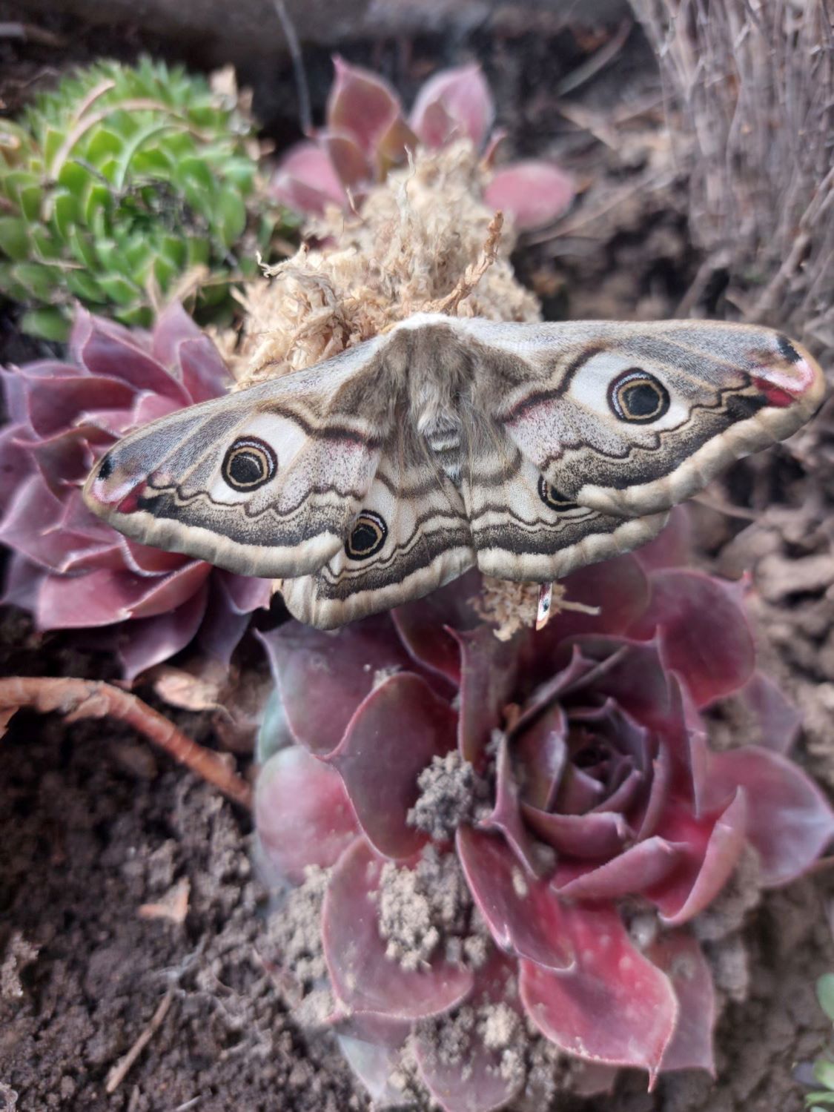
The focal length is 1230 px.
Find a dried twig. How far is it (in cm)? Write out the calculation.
Location: (138, 1044)
Opposite edges: (107, 1092), (173, 989)
Size in pixels = √((173 - 107)² + (1092 - 989)²) = 122 px
Real size ≈ 1.2 cm
Depth = focal length · real size / size in pixels = 1230 · 1.2 / 122 = 12.1 cm
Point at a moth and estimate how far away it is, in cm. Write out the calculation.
Location: (457, 453)
Opposite edges: (90, 508), (818, 386)
Size in pixels = √((818 - 90)² + (508 - 386)²) = 738 px
Real size ≈ 6.5 cm
Depth = focal length · real size / size in pixels = 1230 · 6.5 / 738 = 10.8 cm
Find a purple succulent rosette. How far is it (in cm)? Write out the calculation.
Location: (391, 137)
Opposite edges: (291, 148), (571, 179)
Size in pixels = √((571 - 291)² + (179 - 148)²) = 282 px
Real size ≈ 3.6 cm
Depth = focal length · real size / size in pixels = 1230 · 3.6 / 282 = 15.7 cm
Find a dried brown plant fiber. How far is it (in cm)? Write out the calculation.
Location: (385, 268)
Opposite edges: (238, 351), (494, 215)
Size in pixels = √((494 - 238)² + (351 - 215)²) = 290 px
Real size ≈ 3.0 cm
Depth = focal length · real size / size in pixels = 1230 · 3.0 / 290 = 12.7 cm
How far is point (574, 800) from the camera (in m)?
0.122
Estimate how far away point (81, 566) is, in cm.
12.8
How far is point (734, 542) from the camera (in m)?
0.155
